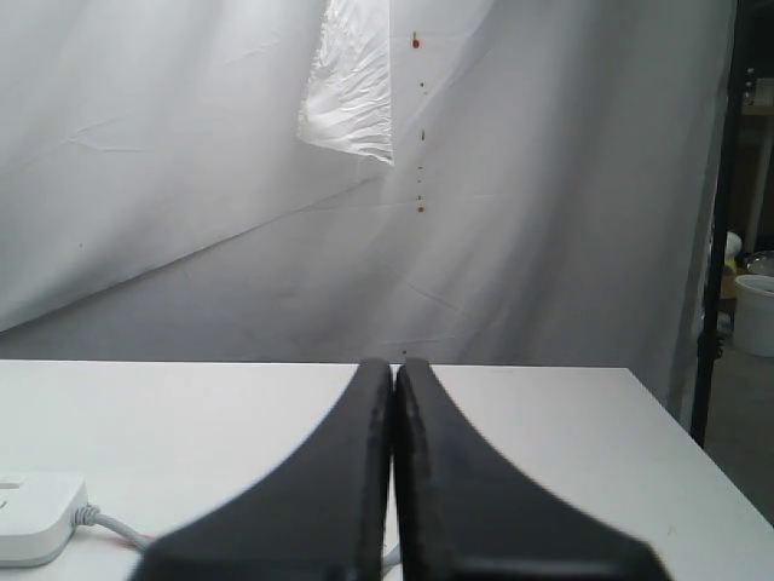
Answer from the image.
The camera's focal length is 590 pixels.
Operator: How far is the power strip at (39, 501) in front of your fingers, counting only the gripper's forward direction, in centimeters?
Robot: 22.9
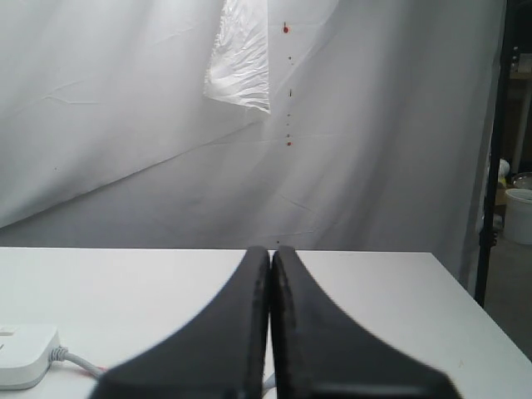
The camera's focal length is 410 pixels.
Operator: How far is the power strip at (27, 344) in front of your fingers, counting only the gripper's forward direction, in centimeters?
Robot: 22.9
